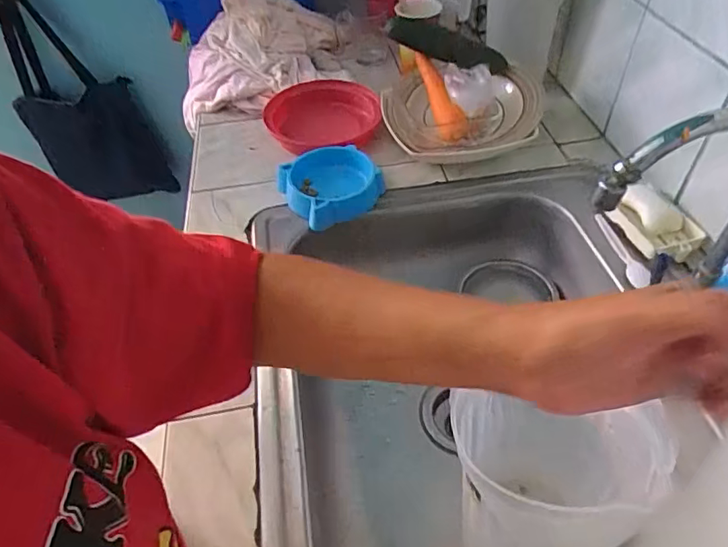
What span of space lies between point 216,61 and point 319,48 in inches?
9.24

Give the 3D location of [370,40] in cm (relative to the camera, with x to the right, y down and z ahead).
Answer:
(1.4, -49.4, 111.9)

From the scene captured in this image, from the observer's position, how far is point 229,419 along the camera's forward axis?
55.0 centimetres

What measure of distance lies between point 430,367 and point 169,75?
1214 mm

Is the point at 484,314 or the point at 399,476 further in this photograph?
the point at 399,476

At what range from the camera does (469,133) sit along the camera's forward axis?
80.1 centimetres

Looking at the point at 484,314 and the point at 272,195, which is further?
the point at 272,195

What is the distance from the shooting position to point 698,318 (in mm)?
203

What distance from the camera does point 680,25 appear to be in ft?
2.269

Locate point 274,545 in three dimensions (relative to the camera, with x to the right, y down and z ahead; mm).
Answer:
(-80, 241, 467)

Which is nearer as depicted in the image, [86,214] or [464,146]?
[86,214]

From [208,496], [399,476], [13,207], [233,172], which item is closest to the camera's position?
[13,207]

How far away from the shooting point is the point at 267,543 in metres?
0.468

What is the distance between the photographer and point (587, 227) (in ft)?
2.788

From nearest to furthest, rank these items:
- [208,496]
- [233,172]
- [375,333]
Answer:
1. [375,333]
2. [208,496]
3. [233,172]

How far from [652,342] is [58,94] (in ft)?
5.149

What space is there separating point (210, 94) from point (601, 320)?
990 millimetres

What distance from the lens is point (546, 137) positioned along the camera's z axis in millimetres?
838

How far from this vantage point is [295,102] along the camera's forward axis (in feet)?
3.143

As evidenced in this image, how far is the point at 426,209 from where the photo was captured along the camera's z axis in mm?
794

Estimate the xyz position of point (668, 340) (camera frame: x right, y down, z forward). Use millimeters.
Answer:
(124, 27, 215)

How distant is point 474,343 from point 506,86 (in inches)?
26.82

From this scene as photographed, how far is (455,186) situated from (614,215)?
22.5 centimetres
